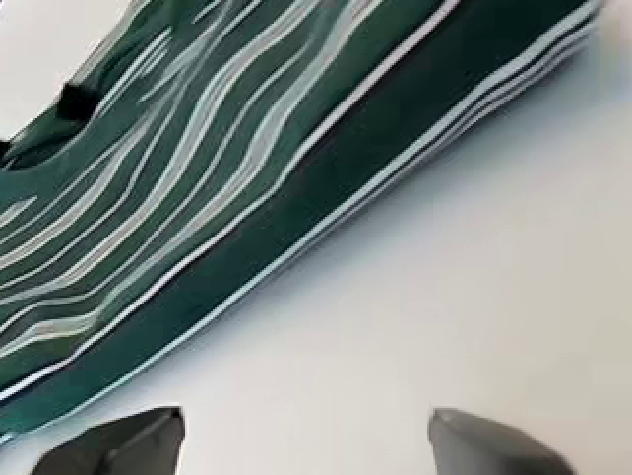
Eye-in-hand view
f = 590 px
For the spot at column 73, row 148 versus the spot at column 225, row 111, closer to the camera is the spot at column 225, row 111.
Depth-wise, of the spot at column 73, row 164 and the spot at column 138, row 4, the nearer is the spot at column 73, row 164.
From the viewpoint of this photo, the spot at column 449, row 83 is fourteen centimetres away.
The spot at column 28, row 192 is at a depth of thirty-one centimetres.
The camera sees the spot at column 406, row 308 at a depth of fourteen centimetres.
